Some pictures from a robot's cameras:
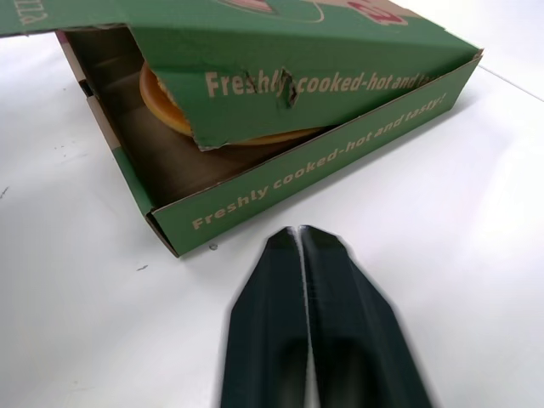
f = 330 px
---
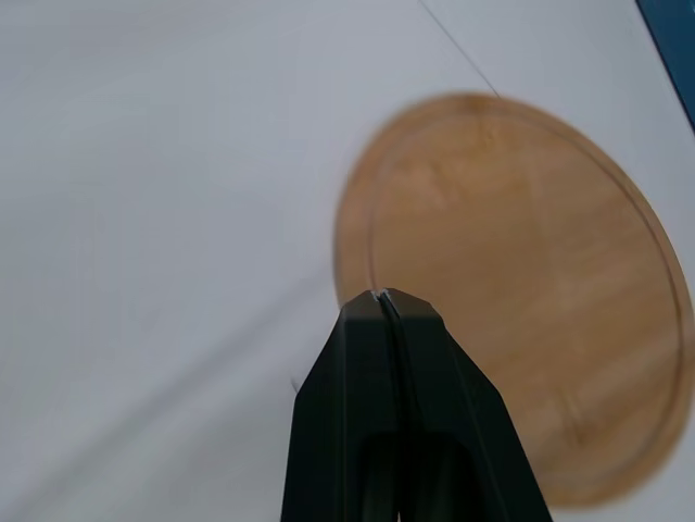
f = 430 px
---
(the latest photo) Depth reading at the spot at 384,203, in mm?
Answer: Approximately 211 millimetres.
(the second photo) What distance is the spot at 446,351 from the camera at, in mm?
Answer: Close to 70 millimetres.
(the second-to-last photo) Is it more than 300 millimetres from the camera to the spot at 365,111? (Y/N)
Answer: N
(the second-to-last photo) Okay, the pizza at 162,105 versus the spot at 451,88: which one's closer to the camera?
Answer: Should be the pizza at 162,105.
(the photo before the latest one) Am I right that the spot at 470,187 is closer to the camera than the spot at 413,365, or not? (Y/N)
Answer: N
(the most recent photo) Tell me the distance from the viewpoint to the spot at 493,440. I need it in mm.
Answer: Looks like 60 millimetres.
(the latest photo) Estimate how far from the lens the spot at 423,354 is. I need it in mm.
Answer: The camera is 68 millimetres from the spot at 423,354.
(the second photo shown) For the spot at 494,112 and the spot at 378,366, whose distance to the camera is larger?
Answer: The spot at 494,112 is deeper.
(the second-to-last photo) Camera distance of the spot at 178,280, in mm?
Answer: About 153 millimetres from the camera.
